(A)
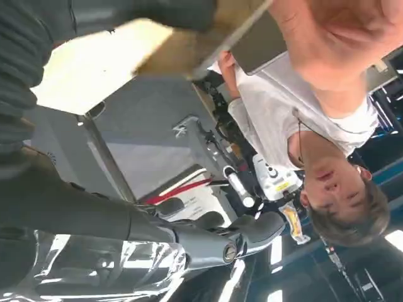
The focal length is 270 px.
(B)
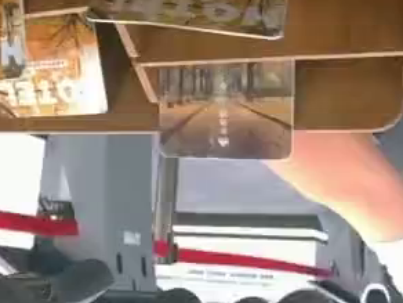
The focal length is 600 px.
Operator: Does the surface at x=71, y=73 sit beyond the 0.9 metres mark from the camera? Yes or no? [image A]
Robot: no
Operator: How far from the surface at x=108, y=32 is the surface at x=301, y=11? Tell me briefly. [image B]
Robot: That's roughly 0.09 metres.
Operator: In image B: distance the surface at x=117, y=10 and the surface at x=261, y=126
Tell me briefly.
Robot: They're about 0.08 metres apart.
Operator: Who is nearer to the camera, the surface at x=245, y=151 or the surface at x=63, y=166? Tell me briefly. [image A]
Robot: The surface at x=63, y=166 is closest.
